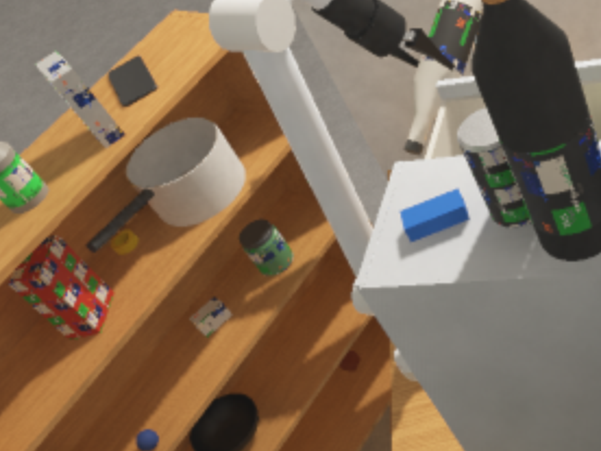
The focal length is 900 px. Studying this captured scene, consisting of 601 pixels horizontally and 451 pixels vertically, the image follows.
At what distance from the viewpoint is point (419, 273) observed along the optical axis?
96.7cm

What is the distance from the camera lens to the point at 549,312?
0.928 meters

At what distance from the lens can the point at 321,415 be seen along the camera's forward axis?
246.1 cm

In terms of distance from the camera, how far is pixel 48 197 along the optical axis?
5.500 ft

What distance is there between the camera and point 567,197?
817 millimetres

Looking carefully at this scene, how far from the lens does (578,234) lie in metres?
0.851

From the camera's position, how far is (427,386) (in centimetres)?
111.6
